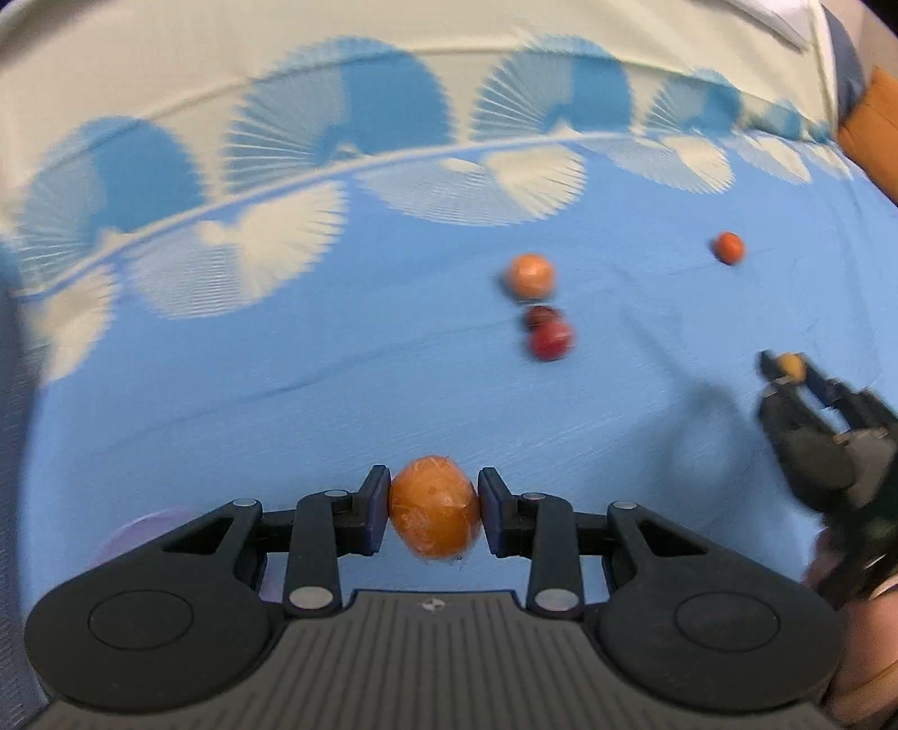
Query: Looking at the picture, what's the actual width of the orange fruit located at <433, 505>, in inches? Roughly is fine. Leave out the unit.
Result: 1
